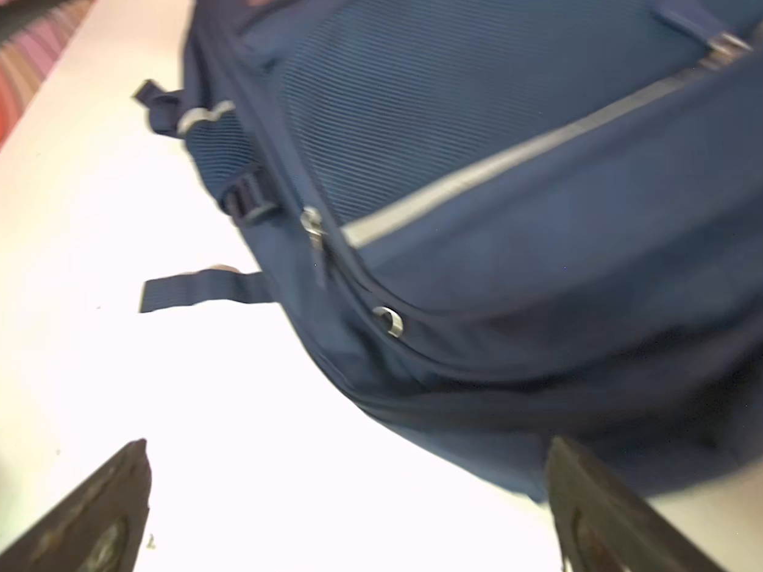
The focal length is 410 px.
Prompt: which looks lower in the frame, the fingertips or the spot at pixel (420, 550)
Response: In the frame, the spot at pixel (420, 550) appears lower than the fingertips.

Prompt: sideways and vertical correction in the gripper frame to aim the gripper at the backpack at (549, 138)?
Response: It's 79 mm to the right and 42 mm up in the gripper's frame.

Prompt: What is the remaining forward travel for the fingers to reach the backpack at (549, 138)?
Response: Approximately 109 mm.

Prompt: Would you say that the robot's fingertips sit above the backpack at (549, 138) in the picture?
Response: No.

